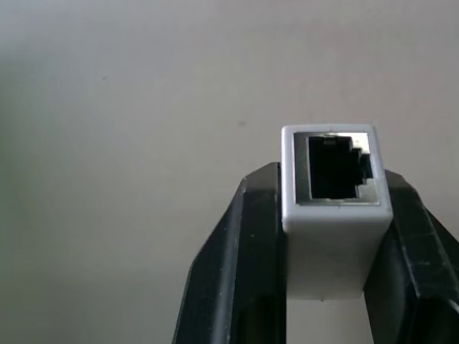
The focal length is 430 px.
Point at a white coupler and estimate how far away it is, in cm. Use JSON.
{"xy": [331, 208], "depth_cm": 6.9}
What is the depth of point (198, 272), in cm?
6.5
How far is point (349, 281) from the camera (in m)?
0.083
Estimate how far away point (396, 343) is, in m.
0.065
